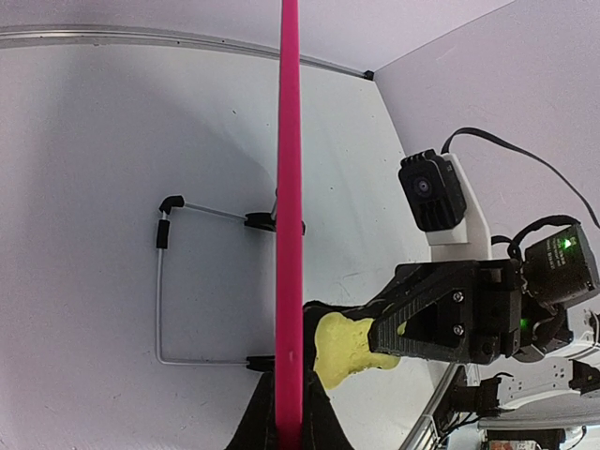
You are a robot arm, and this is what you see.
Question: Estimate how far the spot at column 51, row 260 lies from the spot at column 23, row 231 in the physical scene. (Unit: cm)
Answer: They're about 3.4 centimetres apart.

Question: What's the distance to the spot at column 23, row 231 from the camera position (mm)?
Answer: Somewhere near 194 millimetres.

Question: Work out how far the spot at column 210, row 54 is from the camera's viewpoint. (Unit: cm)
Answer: That's 37.8 centimetres.

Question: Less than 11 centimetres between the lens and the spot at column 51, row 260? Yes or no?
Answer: no

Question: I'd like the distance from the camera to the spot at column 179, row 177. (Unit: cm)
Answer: 31.0 centimetres.

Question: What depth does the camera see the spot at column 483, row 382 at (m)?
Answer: It's about 0.548 metres away.

